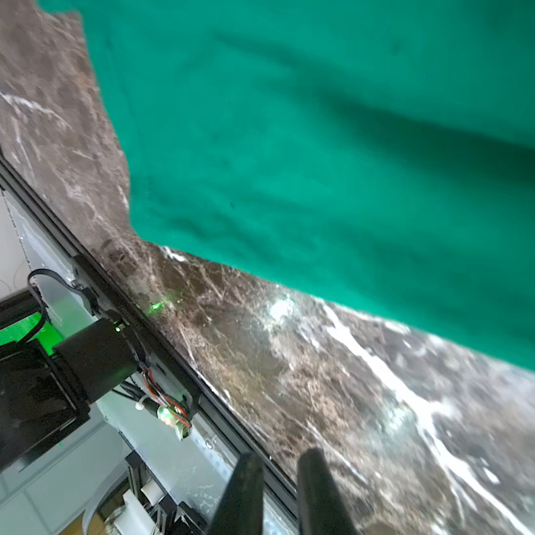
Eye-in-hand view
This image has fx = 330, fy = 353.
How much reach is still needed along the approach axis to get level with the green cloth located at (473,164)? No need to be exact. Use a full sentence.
In the pointing direction, the distance still to close between the jaws and the green cloth located at (473,164) is 0.03 m.

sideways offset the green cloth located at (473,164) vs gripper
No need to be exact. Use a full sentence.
Compared with the fingertips, the green cloth located at (473,164) sits off to the side by 0.05 m right.

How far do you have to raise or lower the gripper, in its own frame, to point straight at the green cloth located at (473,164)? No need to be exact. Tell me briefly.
It's 0.08 m up in the gripper's frame.

